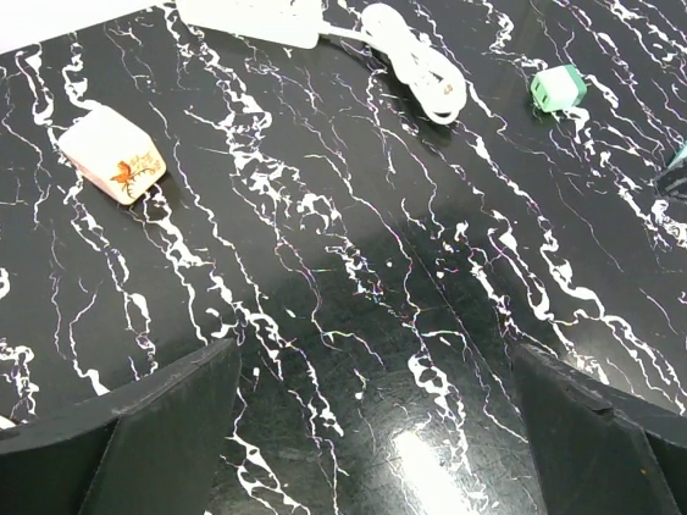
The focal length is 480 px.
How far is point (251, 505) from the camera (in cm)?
37.1
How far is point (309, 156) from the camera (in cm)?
48.6
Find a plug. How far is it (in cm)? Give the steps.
Location: (558, 89)
Opposite edges: (531, 96), (583, 83)
Size in pixels = √((583 - 531)² + (96 - 83)²) = 54 px
True size ≈ 5.5 cm
Depth = focal length × true size / size in pixels = 480 × 5.5 / 54 = 48.9 cm
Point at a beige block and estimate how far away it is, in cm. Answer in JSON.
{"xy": [114, 151], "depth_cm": 40.8}
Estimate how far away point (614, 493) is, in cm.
8.8
